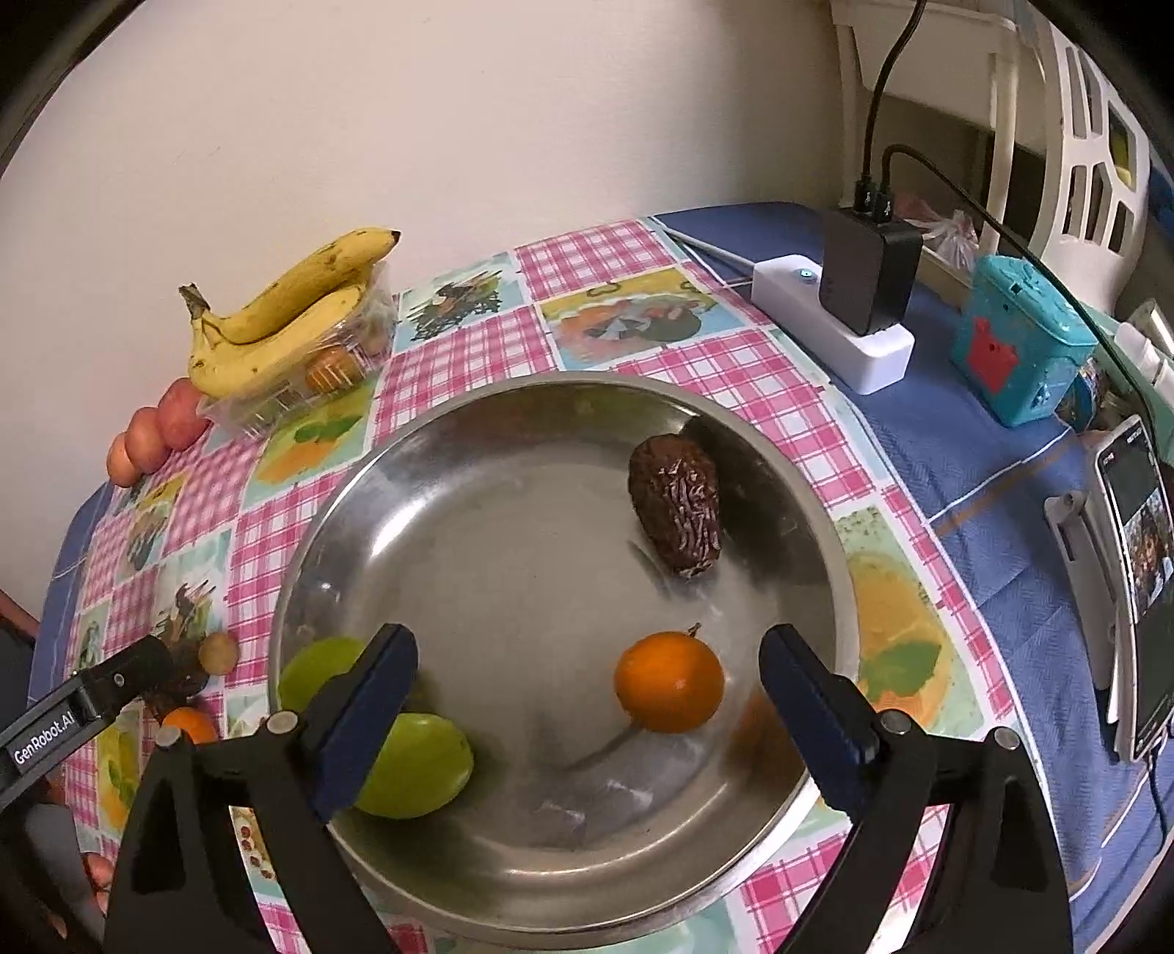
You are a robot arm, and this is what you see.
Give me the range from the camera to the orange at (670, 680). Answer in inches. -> 5.1
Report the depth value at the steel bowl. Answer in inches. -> 8.3
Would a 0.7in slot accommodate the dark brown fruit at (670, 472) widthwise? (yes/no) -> No
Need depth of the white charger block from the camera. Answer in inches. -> 8.0
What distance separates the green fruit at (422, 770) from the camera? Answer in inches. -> 4.9
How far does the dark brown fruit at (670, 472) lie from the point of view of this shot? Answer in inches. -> 6.6
